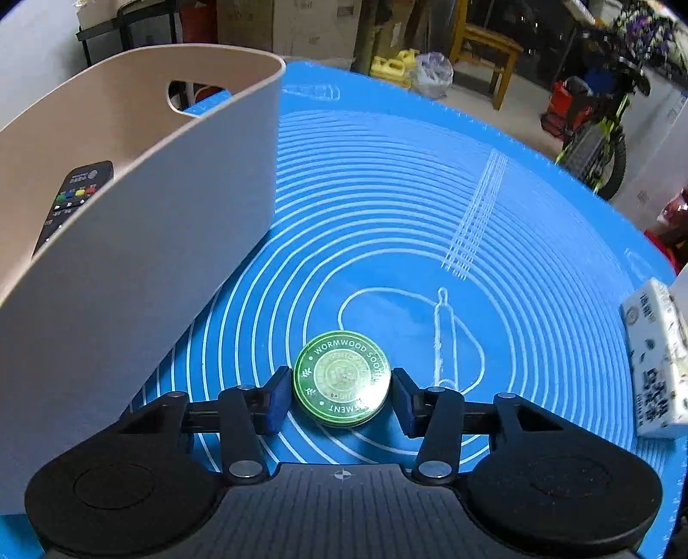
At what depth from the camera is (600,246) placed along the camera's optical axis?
0.872ft

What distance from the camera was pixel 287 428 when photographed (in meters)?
0.157

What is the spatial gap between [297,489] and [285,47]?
954 mm

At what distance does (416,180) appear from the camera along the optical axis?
0.267 m

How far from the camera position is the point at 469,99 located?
1.466 metres

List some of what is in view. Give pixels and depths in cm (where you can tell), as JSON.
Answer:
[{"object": "white printed box", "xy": [655, 360]}, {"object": "mat", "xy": [429, 194], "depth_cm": 25.9}, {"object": "round green tin", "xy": [342, 379], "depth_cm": 13.1}, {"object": "bin", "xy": [129, 266], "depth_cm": 10.1}]

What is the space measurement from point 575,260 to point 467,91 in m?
1.864

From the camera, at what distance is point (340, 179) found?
0.256 m

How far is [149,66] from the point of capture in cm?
16.4

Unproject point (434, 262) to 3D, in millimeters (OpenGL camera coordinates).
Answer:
(66, 29, -221)

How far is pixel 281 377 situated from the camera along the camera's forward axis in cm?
12.6

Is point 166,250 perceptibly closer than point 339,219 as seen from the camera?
Yes

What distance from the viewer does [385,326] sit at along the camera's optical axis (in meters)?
0.192

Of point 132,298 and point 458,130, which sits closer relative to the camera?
point 132,298

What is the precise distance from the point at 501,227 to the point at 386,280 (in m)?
0.128

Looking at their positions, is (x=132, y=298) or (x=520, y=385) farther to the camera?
(x=520, y=385)

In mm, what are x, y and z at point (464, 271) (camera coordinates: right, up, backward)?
(88, 23, -220)

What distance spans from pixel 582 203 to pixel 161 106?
18.07 inches
